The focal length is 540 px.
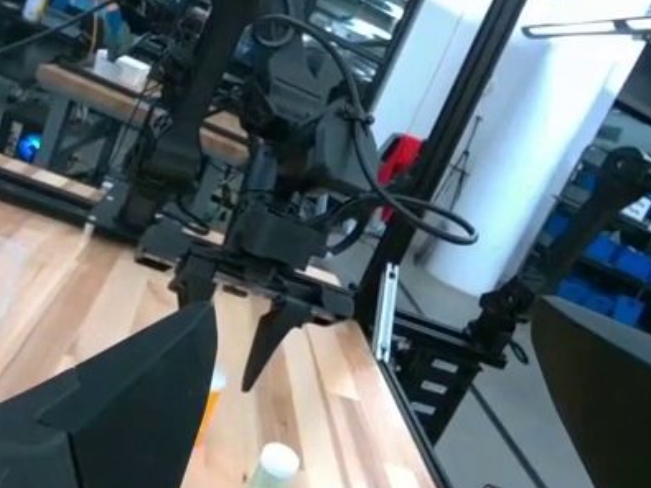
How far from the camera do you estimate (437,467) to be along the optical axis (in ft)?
1.855

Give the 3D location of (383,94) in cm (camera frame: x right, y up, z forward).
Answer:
(51.5, 133.6, 474.7)

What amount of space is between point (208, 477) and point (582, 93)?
4.686 metres

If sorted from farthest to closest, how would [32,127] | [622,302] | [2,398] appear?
[622,302] > [32,127] > [2,398]

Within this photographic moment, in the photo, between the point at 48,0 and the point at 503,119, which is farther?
the point at 503,119

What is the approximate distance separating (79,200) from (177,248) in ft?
1.480

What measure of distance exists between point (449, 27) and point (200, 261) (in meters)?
4.779

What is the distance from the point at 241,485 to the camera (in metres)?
0.420

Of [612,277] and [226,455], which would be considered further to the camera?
[612,277]

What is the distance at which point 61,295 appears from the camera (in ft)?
1.822

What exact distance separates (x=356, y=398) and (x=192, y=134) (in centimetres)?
39.5

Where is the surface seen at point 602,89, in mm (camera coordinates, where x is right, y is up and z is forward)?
(2255, 1257, 4301)

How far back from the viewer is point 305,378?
0.620 m

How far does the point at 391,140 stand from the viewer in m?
3.357

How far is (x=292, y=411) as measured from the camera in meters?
0.547

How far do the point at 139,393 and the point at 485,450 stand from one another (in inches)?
113.91

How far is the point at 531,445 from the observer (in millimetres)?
2922

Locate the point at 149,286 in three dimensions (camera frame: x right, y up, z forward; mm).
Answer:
(-217, -51, 659)

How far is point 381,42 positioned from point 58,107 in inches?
132.26

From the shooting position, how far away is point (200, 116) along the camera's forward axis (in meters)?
0.690

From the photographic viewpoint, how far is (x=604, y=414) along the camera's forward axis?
8.4 cm

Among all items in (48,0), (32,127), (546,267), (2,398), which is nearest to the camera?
(2,398)

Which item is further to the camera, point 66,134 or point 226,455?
point 66,134
